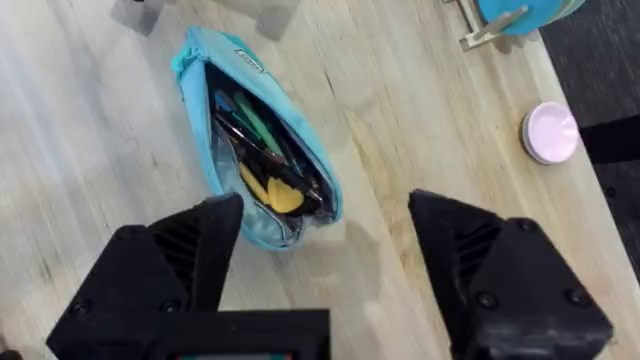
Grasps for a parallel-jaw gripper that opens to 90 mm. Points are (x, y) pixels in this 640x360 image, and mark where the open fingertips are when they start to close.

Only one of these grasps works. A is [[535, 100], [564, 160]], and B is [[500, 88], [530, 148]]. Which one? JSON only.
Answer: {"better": "A", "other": "finger_hits_object"}

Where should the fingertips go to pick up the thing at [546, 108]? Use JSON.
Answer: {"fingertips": [[535, 102], [552, 167]]}

